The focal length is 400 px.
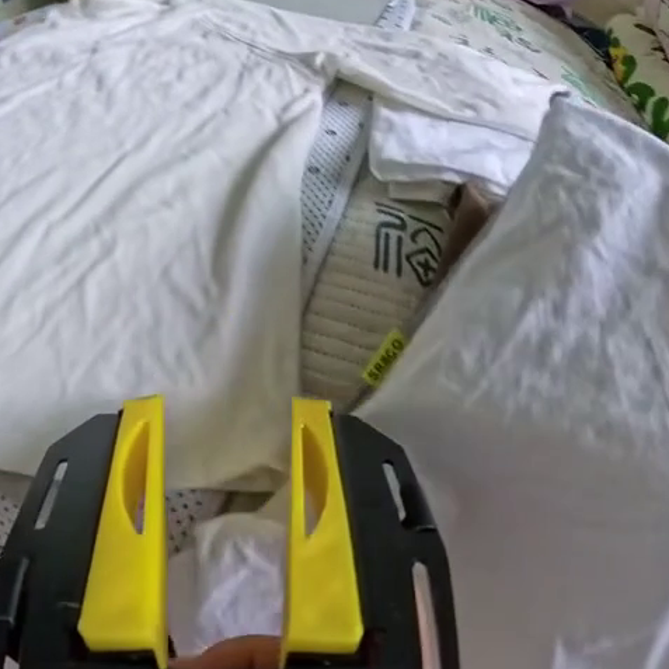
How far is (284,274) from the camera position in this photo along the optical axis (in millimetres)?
270

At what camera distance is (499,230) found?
0.190m

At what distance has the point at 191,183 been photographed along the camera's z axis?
0.298 metres

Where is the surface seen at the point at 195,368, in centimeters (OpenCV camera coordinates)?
(-8.2, 1.9, 22.5)

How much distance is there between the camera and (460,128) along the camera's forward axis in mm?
388

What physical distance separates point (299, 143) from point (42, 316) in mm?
256

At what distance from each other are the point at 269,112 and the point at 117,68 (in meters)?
0.218

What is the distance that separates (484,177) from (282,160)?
0.558 feet

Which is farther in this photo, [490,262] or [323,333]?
[323,333]

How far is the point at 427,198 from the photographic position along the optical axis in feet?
1.146

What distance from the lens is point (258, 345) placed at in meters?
0.242

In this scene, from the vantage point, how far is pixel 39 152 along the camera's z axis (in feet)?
0.961

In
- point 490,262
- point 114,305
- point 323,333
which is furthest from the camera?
point 323,333

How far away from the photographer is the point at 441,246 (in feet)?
1.128

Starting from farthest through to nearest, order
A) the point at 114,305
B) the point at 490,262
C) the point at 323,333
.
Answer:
the point at 323,333 → the point at 114,305 → the point at 490,262

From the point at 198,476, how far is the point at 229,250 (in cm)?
15.6

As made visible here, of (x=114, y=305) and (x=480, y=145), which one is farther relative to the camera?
(x=480, y=145)

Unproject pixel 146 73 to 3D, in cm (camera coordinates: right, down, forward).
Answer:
(-19.1, -31.3, 38.0)

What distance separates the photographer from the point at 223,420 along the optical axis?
0.215 metres

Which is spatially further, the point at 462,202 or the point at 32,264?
the point at 462,202

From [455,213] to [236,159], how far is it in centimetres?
19.3

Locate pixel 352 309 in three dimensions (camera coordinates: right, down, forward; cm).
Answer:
(1.3, -1.8, 29.1)

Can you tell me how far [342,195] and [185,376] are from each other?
0.696 feet
